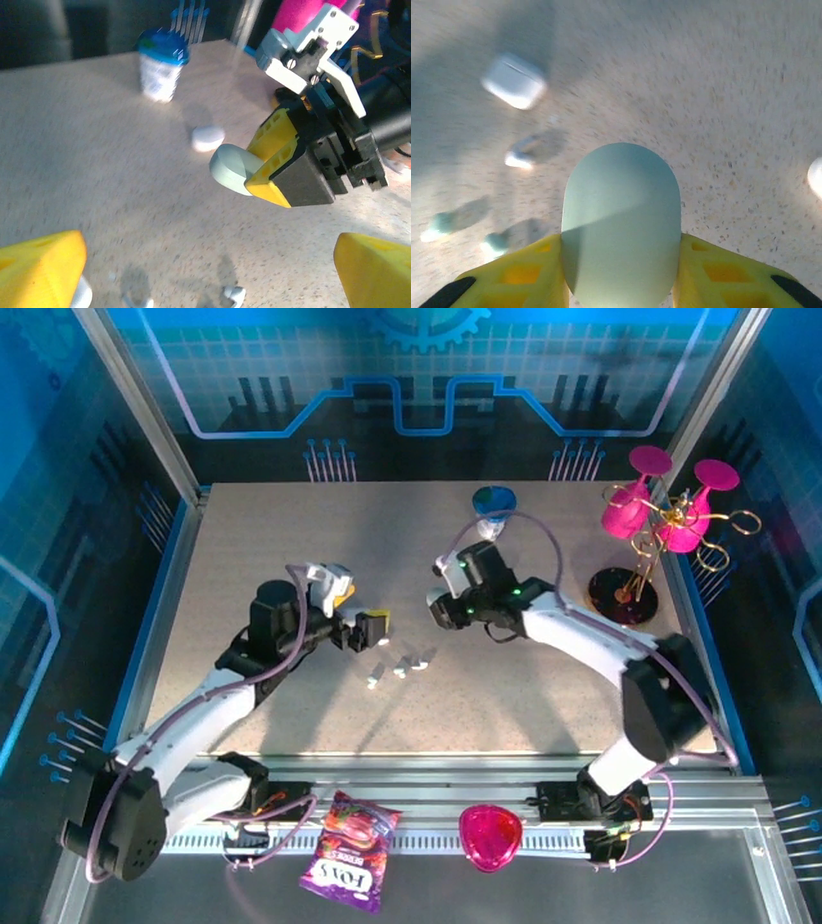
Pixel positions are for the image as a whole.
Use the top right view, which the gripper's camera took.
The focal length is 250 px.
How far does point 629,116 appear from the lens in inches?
9.21

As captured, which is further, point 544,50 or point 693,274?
point 544,50

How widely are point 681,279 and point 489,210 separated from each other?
0.207 meters

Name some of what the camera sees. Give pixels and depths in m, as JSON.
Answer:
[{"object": "pale pebble-shaped case", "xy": [621, 221], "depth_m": 0.082}]

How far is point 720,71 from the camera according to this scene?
23.3 cm

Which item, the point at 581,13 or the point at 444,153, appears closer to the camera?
the point at 444,153

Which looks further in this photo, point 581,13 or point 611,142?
point 581,13

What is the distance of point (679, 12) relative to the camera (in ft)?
0.833

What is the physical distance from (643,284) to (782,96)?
21.7 cm

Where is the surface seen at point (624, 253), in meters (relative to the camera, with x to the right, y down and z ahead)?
(0.002, 0.031, 0.081)

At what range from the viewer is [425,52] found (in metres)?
0.283

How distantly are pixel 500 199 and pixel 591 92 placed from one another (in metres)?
0.132

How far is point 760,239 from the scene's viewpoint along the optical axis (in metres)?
0.195

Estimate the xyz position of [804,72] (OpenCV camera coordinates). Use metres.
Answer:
(0.167, -0.075, 0.223)

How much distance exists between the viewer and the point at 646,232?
81 mm

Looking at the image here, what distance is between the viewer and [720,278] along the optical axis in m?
0.072

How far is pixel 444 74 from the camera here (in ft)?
0.895

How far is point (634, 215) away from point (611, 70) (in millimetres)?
196
